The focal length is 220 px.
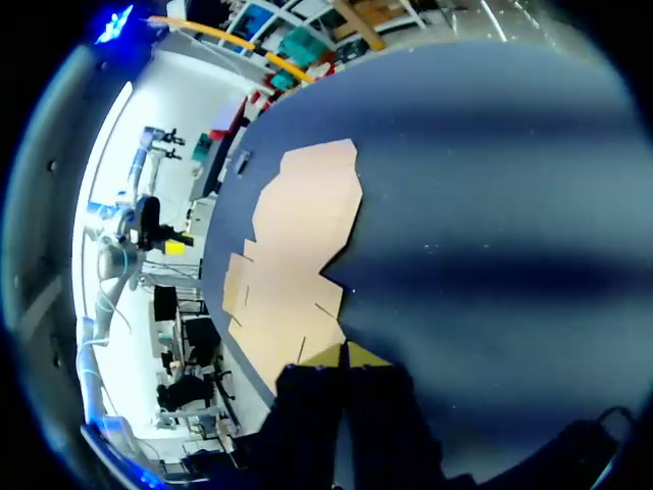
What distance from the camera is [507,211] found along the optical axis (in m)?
0.13

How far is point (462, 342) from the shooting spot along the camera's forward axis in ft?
0.48

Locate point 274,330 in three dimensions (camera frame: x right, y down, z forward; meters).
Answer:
(-0.105, 0.107, 0.313)

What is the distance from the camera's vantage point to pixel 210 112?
7.154ft

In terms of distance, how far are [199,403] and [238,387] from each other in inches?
53.89

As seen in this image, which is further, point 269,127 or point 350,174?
point 269,127

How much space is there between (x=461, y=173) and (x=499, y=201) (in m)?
0.04

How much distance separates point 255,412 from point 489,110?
273.5 centimetres

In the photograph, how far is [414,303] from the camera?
0.18 metres

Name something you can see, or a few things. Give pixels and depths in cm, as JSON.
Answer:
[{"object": "box", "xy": [297, 254], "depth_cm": 29.9}]

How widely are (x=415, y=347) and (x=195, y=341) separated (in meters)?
3.08

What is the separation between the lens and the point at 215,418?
2280mm

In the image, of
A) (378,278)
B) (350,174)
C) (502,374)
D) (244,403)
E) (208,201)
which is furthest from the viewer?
(208,201)

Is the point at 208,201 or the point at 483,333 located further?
the point at 208,201

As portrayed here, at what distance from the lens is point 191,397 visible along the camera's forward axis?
1.83 meters

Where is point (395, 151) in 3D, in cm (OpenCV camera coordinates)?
(6.1, -12.5, 21.4)

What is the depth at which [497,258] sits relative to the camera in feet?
0.45

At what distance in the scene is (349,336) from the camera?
0.727ft
